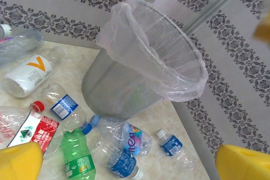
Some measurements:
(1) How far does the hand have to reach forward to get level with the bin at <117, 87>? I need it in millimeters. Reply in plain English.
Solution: The axial distance from the jaws to the bin at <117, 87> is 327 mm.
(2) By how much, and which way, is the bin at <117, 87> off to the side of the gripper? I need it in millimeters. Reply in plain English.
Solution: For the fingers to line up with the bin at <117, 87>, the hand should shift 28 mm to the left.
